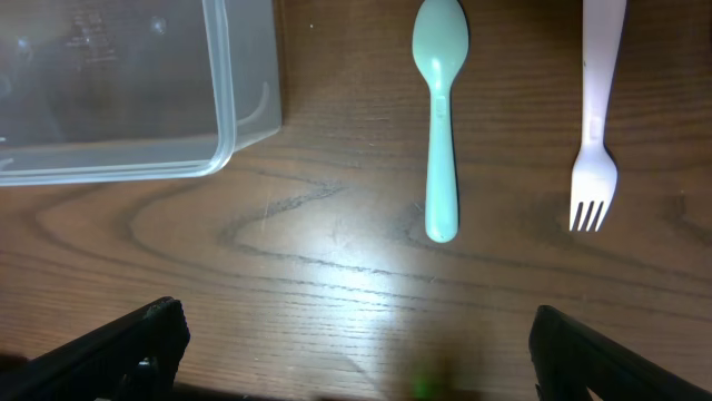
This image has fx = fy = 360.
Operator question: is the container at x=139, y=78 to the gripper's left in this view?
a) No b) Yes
b
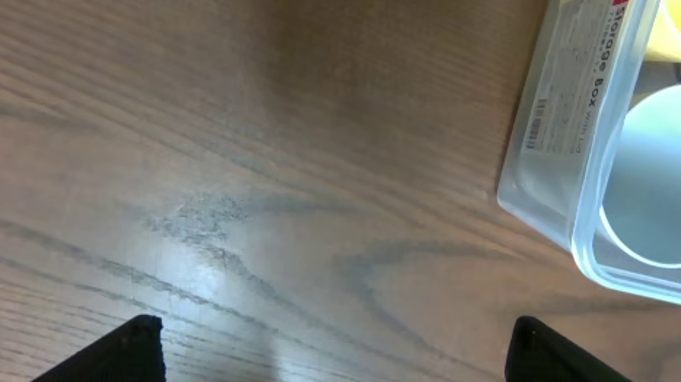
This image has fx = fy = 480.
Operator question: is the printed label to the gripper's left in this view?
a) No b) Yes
a
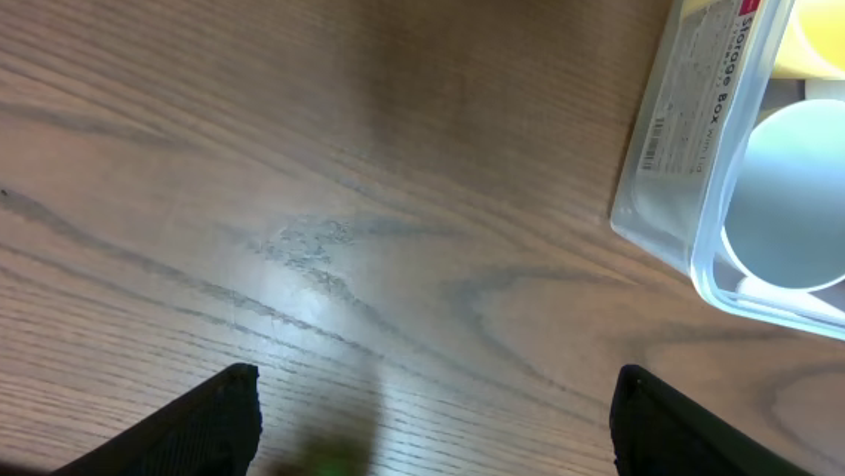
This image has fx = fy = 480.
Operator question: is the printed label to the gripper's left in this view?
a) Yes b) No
b
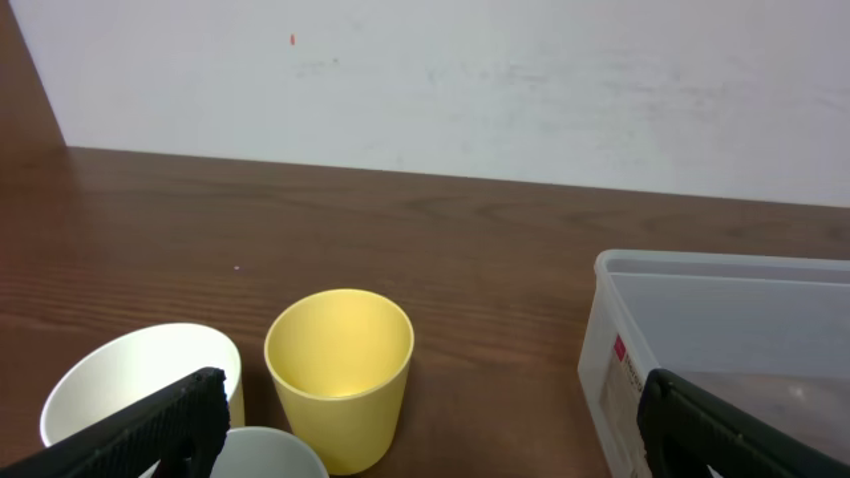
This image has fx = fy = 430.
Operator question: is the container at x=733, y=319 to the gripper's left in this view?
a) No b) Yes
a
